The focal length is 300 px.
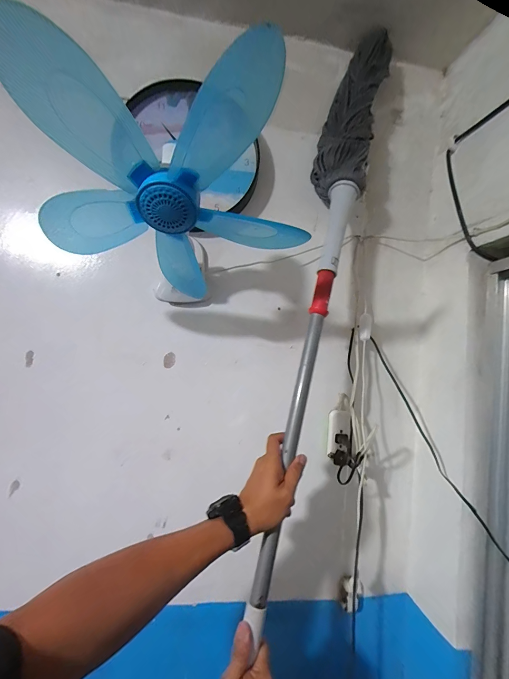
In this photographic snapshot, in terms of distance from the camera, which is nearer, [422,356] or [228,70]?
[228,70]

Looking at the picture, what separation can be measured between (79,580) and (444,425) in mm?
646

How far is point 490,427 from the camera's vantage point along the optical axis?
56.9 cm

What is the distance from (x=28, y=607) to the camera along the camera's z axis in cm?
28.7

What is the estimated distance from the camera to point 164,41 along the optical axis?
60.4 centimetres

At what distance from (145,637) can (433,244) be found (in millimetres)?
1015

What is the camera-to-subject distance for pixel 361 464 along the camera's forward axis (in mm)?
590

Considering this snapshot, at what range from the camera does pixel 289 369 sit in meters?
0.657

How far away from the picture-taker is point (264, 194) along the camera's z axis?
0.658 metres

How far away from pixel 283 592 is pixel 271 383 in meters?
0.420

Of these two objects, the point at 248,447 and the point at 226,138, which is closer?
the point at 226,138

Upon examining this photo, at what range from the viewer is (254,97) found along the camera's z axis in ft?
0.933

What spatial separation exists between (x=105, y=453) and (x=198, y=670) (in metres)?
0.481

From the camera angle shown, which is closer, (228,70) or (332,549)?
(228,70)

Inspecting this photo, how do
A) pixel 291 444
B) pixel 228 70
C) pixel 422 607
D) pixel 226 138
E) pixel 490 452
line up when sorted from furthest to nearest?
pixel 422 607 → pixel 490 452 → pixel 291 444 → pixel 226 138 → pixel 228 70

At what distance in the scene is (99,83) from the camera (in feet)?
1.307

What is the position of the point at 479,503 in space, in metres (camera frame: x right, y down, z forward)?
(0.414, 0.301, 0.558)

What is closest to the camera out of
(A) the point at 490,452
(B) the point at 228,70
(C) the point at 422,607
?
(B) the point at 228,70

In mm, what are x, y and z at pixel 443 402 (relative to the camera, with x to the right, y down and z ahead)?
(389, 130, 625)

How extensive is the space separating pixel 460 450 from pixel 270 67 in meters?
0.671

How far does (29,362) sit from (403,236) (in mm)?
839

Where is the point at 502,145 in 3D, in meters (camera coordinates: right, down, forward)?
(0.445, -0.349, 0.546)

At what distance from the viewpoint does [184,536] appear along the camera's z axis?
38.1 centimetres
